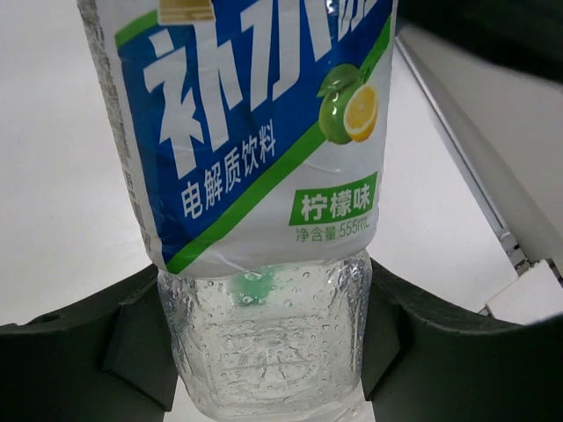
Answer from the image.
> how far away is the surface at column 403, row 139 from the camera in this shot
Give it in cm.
Roughly 62.0 cm from the viewpoint.
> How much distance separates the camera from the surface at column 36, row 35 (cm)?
Roughly 44.4 cm.
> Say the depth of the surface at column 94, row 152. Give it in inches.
The depth is 16.7 in.
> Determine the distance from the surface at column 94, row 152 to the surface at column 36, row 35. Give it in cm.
Roughly 18.0 cm in a straight line.
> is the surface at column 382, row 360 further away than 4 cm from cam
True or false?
true
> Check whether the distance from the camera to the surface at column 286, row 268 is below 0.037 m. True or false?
false
